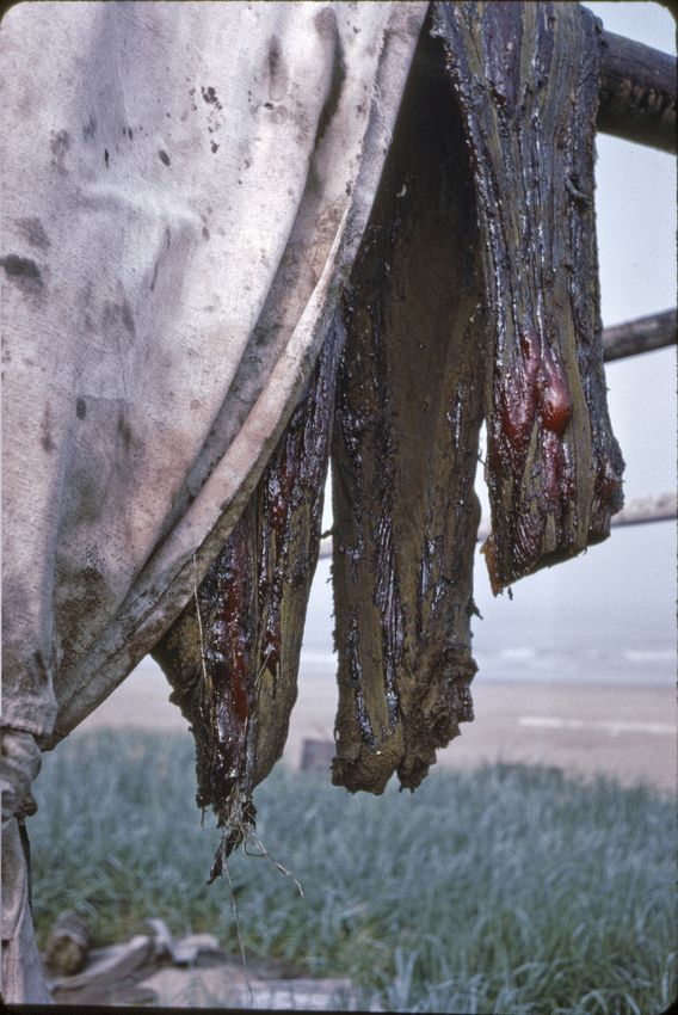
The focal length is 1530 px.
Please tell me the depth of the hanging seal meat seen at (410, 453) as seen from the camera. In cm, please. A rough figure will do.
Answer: 119
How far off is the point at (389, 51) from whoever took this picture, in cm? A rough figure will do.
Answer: 110
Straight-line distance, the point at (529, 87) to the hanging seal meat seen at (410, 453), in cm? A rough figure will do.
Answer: 29
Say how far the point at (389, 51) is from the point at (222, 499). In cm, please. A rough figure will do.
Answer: 35
